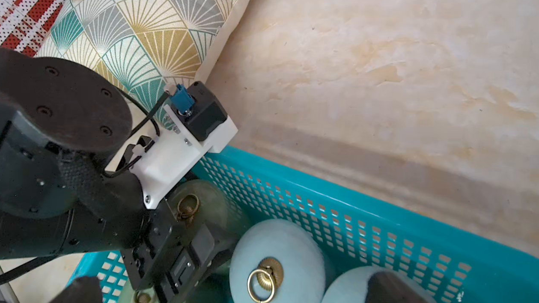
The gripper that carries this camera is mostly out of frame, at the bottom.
Is the turquoise basket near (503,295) at a distance of less than 8 cm from the tips of the gripper fingers?
[A] No
[B] Yes
[A] No
